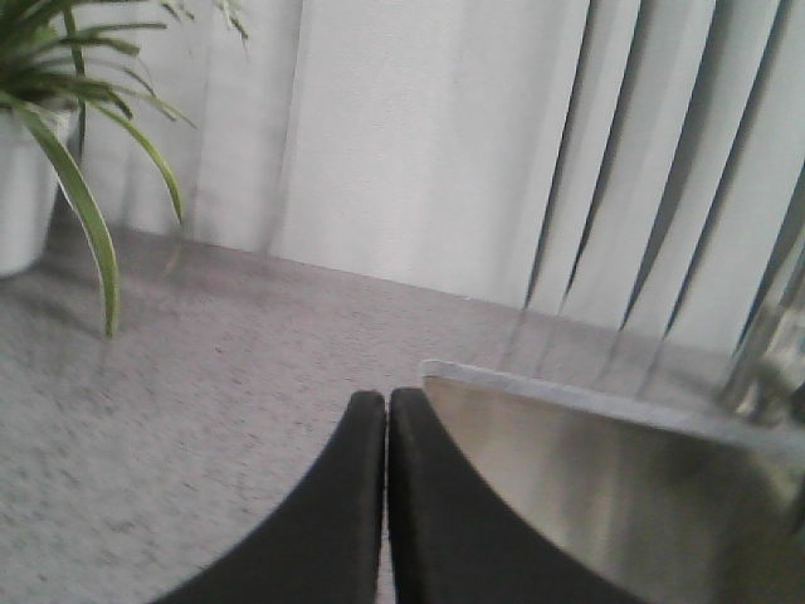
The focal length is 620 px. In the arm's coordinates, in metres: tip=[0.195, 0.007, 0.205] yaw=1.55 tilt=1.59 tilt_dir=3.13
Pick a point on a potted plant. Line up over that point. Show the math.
Potted plant: pixel (38, 137)
Spot straight below the gripper: below the picture
Offset right in the picture ~ -0.213 m
Offset up in the picture ~ 0.299 m
Picture right, in the arm's axes = (cos(yaw), sin(yaw)) = (cos(1.55), sin(1.55)) = (0.021, 1.000)
Picture up, in the arm's axes = (-sin(yaw), cos(yaw)) = (-1.000, 0.021)
Move = offset right * picture right + offset up * picture up = -0.213 * (0.021, 1.000) + 0.299 * (-1.000, 0.021) = (-0.303, -0.207) m
Target = tip + move = (0.195, 0.007) + (-0.303, -0.207) = (-0.108, -0.200) m
Distance to move = sqrt((-0.303)**2 + (-0.207)**2) = 0.367 m
Lined up before moving (within 0.02 m)? 0.367 >= 0.02, so no
